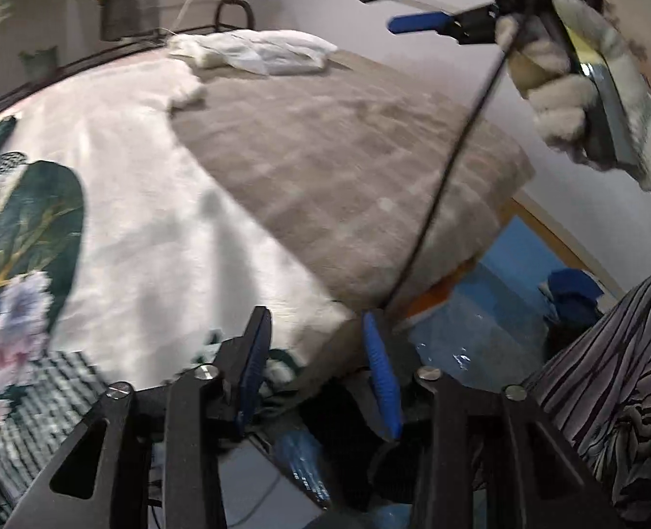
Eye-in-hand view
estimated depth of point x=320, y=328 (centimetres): 13
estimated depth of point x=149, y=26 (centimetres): 59
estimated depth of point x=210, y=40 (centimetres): 36
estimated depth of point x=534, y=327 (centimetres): 53
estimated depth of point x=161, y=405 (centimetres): 7
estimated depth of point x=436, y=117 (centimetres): 34
